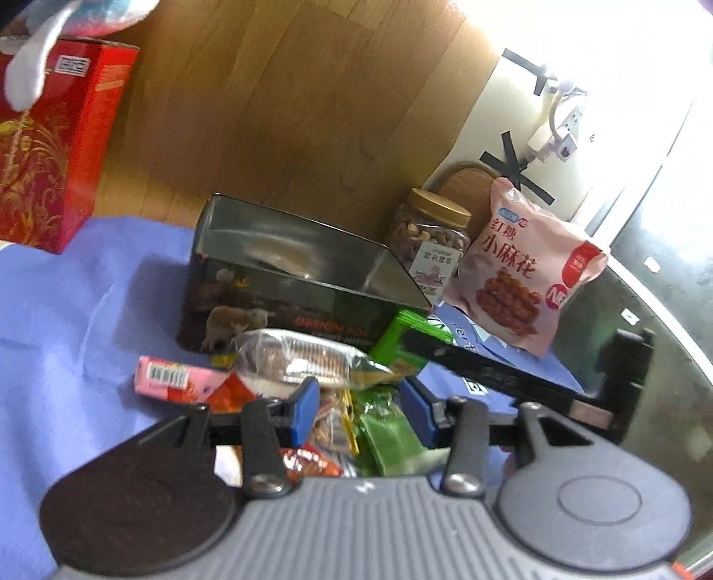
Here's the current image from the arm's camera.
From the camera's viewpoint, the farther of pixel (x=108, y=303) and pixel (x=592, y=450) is pixel (x=108, y=303).
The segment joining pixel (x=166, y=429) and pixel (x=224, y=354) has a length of 0.172 metres.
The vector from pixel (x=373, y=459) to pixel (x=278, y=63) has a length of 0.390 metres.
